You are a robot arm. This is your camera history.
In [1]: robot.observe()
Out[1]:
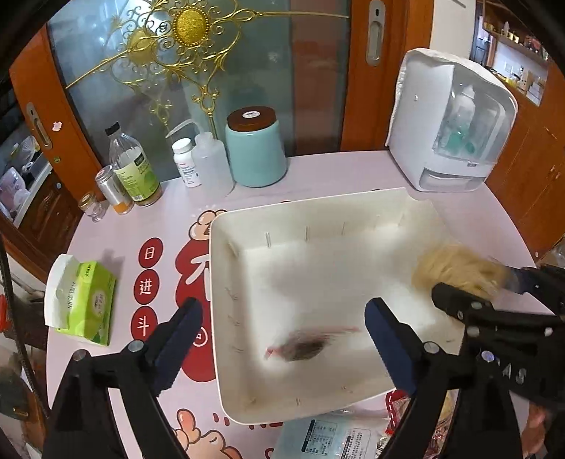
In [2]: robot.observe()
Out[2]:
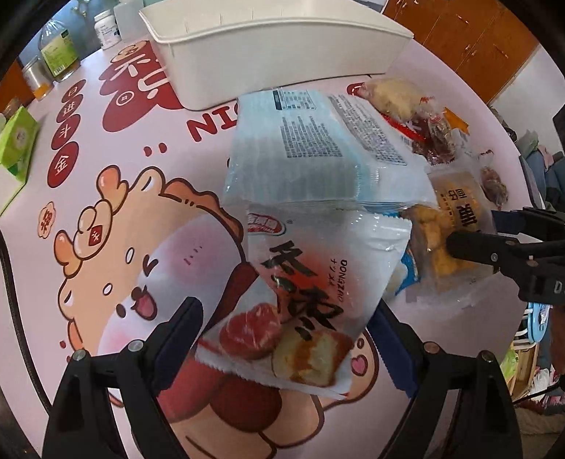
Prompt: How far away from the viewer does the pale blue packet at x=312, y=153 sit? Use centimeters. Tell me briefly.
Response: Roughly 11 centimetres.

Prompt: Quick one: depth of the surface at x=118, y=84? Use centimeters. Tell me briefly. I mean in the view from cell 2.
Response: It's roughly 19 centimetres from the lens.

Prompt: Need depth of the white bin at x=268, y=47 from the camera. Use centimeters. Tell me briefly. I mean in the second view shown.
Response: Maybe 14 centimetres.

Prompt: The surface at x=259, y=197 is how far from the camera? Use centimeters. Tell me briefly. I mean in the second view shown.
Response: Approximately 10 centimetres.

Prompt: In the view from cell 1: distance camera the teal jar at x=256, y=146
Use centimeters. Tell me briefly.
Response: 36 centimetres from the camera.

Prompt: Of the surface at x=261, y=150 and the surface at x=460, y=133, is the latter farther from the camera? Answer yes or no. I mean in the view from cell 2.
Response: Yes.

